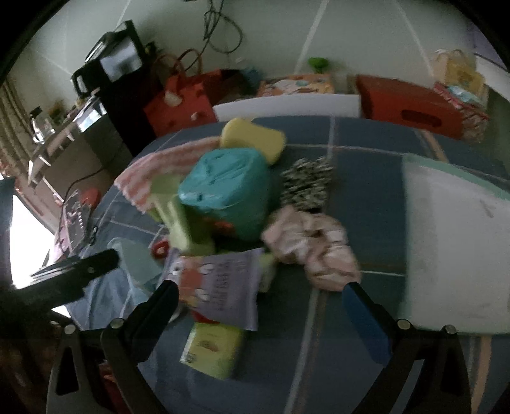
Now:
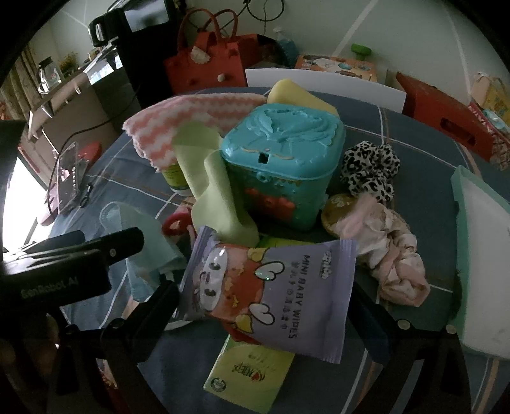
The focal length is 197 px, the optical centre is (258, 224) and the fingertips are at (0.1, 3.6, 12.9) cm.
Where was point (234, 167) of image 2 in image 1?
[188, 205]
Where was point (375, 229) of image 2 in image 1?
[294, 232]
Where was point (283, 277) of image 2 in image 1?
[213, 272]
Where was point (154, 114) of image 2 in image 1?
[134, 173]
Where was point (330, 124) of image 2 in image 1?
[247, 161]
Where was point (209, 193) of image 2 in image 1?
[175, 225]
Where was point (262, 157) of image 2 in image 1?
[199, 197]
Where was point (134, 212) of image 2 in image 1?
[130, 244]
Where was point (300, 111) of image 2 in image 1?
[229, 154]
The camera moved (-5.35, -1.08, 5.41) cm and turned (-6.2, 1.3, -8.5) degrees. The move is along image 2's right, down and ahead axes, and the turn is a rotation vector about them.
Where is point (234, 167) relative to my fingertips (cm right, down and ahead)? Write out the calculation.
Same point in image 1: (188, 205)
Lens distortion: too large to triangulate
Estimated depth ≈ 12.7 cm
Right of the camera = (x − centre x) × depth / focal length = (234 − 258) × 12.7 / 197 = -1.5 cm
Down from the camera = (y − centre y) × depth / focal length = (167 − 224) × 12.7 / 197 = -3.7 cm
From the fingertips = (right, down, depth) − fingertips = (-1.5, -3.7, 12.7) − (0.1, 3.6, 12.9) = (-1.6, -7.3, -0.2) cm
Between the fingers? no
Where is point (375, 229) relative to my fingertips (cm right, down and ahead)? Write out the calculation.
Same point in image 1: (294, 232)
Lens distortion: too large to triangulate
Estimated depth ≈ 12.0 cm
Right of the camera ≈ 8.2 cm
Down from the camera ≈ 0.3 cm
From the fingertips = (right, down, depth) − fingertips = (8.2, 0.3, 12.0) − (0.1, 3.6, 12.9) = (8.1, -3.3, -0.9) cm
Between the fingers? no
